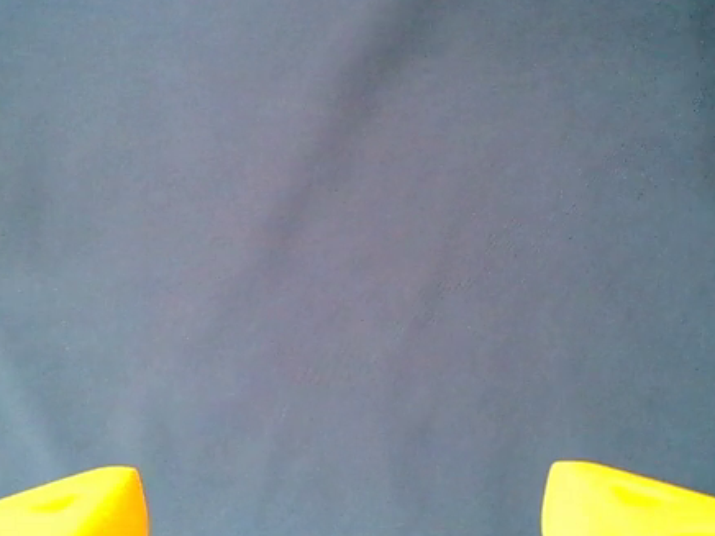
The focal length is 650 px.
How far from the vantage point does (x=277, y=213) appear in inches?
8.01

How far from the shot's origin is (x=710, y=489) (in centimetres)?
14.6

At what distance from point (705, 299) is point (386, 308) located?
0.080 m

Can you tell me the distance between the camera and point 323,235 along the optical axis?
0.195 metres

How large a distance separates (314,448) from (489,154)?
0.103 meters

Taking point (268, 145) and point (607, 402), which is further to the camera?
point (268, 145)

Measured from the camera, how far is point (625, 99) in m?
0.150

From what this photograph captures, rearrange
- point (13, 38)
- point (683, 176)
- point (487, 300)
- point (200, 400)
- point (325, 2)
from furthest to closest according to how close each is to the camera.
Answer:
point (13, 38), point (200, 400), point (325, 2), point (487, 300), point (683, 176)

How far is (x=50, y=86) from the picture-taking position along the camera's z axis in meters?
0.262

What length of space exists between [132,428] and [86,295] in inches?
2.23

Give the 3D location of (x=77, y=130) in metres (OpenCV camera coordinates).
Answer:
(-0.113, -0.056, 0.254)

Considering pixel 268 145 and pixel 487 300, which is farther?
pixel 268 145

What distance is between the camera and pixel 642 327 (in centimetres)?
15.1

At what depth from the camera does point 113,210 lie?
0.245 meters

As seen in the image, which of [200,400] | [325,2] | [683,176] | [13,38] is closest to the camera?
[683,176]

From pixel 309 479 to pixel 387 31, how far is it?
0.137 m

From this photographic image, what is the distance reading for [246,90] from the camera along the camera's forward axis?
208 millimetres

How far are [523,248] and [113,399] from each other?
6.77 inches

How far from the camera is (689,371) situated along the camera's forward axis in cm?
14.7

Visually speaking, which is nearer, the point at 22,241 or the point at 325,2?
the point at 325,2

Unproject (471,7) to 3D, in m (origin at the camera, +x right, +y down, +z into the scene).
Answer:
(0.030, -0.068, 0.167)

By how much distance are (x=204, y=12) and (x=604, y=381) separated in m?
0.170

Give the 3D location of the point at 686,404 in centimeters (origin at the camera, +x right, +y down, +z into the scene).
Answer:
(7.4, 3.0, 14.7)
